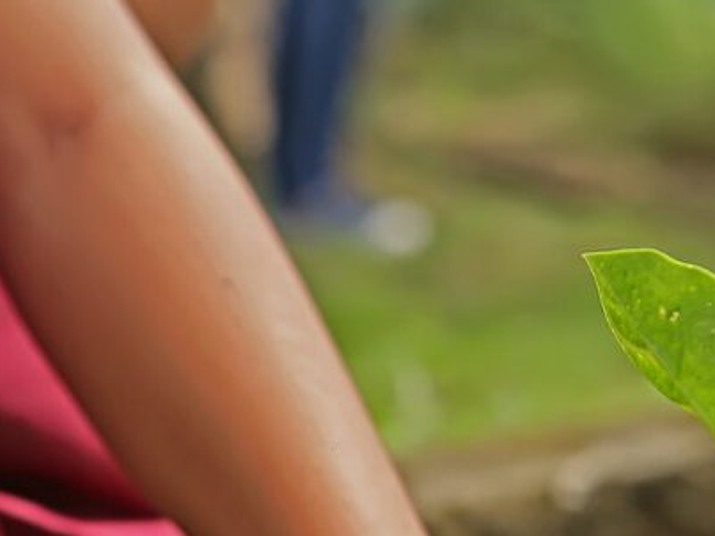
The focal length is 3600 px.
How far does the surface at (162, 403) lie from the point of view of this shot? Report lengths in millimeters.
Its depth is about 1937 mm.
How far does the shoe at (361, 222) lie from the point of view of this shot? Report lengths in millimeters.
Its depth is about 4539 mm.
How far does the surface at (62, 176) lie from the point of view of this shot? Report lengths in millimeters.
Its depth is about 1956 mm.
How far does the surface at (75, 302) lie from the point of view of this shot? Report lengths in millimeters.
Its depth is about 1975 mm.
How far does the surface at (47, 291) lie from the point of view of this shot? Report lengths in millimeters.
Its depth is about 1994 mm.
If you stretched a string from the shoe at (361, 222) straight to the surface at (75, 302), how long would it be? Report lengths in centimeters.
I'd say 259 cm.
